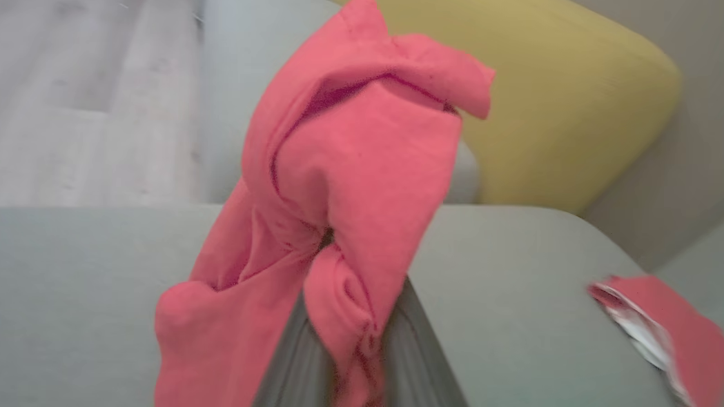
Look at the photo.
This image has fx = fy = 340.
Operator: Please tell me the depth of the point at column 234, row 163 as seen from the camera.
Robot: That's 21.9in.
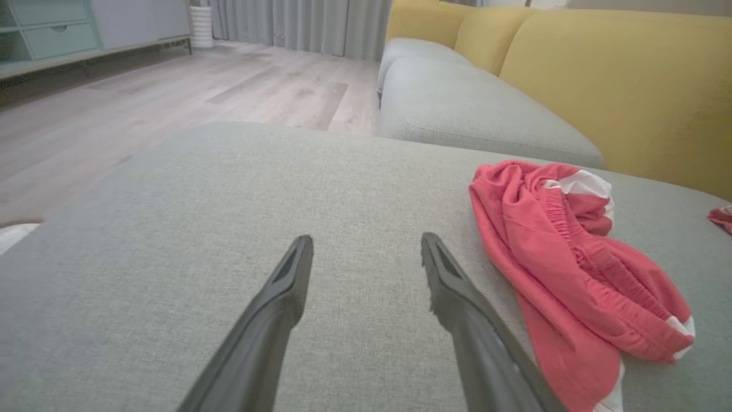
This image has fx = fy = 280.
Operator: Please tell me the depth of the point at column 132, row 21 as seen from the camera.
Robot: That's 72.1in.
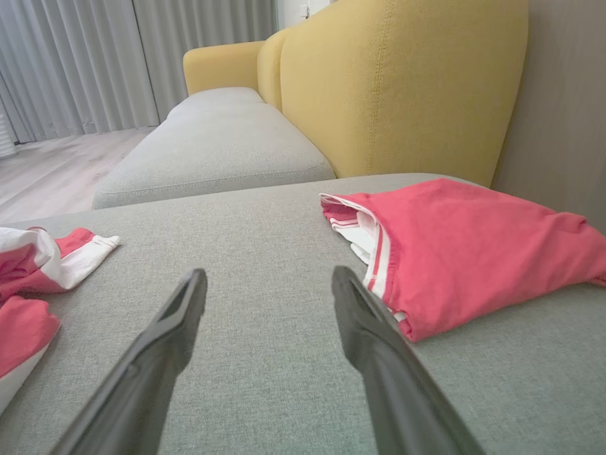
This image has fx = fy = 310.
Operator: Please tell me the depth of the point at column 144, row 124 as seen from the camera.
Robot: That's 138.1in.
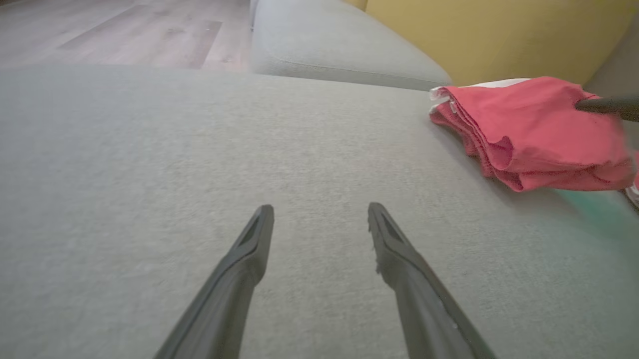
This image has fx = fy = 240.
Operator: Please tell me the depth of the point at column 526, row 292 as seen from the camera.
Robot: That's 6.9in.
